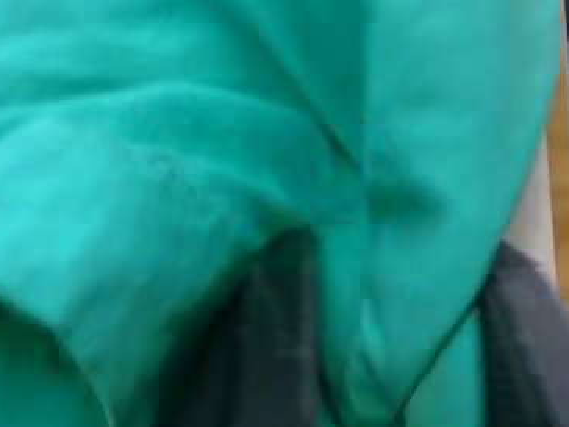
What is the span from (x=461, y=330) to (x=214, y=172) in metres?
0.037

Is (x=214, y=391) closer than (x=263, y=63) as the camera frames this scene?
Yes

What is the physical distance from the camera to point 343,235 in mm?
84

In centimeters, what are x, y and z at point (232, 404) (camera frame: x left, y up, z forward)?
(0.5, -1.9, 6.1)

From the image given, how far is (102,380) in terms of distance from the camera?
6.2cm

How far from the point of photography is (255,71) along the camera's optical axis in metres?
0.091

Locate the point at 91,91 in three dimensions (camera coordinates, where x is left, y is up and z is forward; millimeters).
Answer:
(27, 17, 87)

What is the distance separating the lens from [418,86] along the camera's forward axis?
0.075 metres

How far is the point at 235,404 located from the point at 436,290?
0.030 metres

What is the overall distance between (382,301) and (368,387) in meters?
0.011

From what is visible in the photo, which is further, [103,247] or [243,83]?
[243,83]

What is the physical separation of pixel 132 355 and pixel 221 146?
0.106 ft

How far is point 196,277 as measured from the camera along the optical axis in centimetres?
7.2

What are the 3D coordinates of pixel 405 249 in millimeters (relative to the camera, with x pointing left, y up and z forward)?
(-15, -5, 78)

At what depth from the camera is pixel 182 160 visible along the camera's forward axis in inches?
3.16

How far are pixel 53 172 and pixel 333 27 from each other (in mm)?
40

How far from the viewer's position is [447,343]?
76 millimetres

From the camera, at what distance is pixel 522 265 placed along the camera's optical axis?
7.7 centimetres

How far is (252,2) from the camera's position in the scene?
8.9 centimetres
